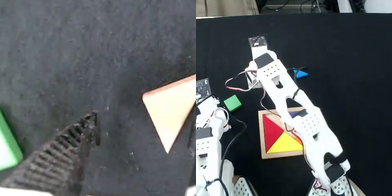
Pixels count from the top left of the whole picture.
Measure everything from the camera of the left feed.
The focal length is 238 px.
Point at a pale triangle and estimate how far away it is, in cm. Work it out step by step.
Position in the image: (173, 106)
Opposite edges: (148, 91), (189, 113)
Size in pixels = sqrt((189 - 148)^2 + (113 - 91)^2) = 47 px
Actual size: about 2.5 cm
Distance = focal length * actual size / size in pixels = 238 * 2.5 / 47 = 12.7 cm
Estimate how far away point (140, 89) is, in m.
0.14
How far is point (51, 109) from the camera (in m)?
0.15
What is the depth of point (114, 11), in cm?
12.5
